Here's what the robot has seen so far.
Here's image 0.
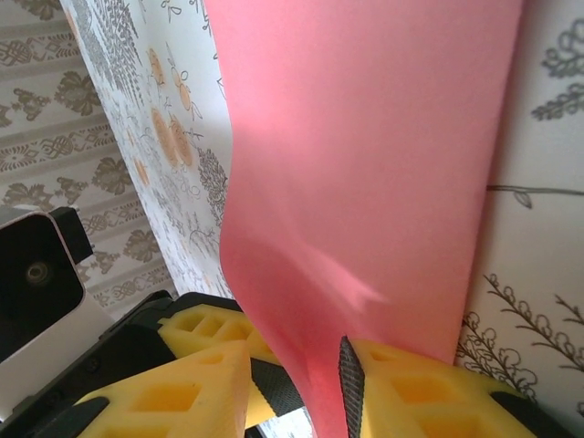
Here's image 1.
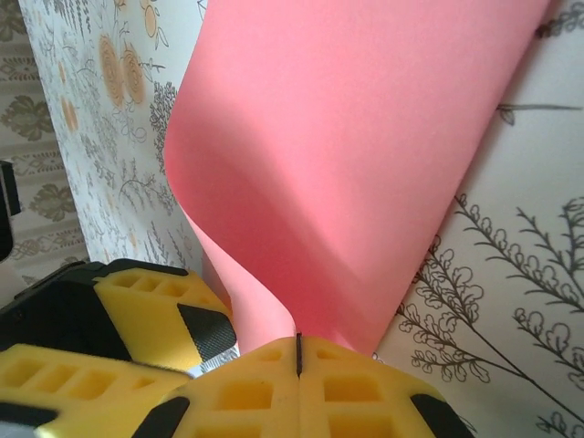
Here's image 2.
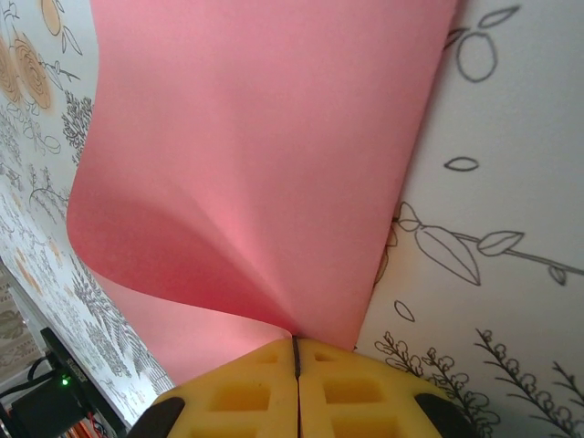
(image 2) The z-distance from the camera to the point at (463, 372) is 6.3cm.
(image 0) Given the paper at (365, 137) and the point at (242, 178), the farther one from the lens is the point at (242, 178).
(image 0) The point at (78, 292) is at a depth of 14.2cm.
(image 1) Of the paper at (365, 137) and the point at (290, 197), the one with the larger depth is the point at (290, 197).
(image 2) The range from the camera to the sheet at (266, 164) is 6.9cm.
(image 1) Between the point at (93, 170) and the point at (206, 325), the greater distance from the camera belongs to the point at (93, 170).
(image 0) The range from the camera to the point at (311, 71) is 7.5cm.
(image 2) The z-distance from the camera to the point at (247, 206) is 7.7cm.
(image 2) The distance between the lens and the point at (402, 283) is 6.4cm.
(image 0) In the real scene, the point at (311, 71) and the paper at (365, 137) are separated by 2.0cm, point to point.
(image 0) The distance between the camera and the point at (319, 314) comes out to 11.1cm.
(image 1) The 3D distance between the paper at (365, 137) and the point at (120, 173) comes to 23.5cm.
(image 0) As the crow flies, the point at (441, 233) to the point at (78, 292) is 14.1cm.
